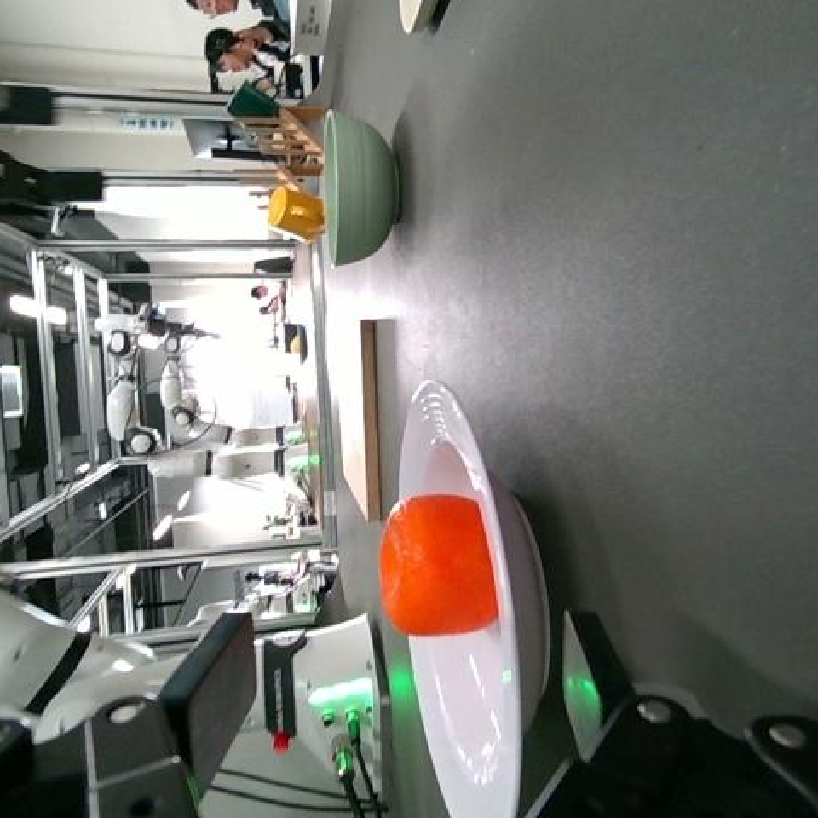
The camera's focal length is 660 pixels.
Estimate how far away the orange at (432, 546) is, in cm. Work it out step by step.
True size ≈ 6.3 cm
Endpoints: (425, 496), (444, 633)
Apparent size = √((444 - 425)² + (633 - 496)²) = 138 px
Depth = focal length · true size / apparent size = 660 · 6.3 / 138 = 30.1 cm
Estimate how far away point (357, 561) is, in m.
1.103
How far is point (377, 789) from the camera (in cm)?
84.1
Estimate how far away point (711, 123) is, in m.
0.163
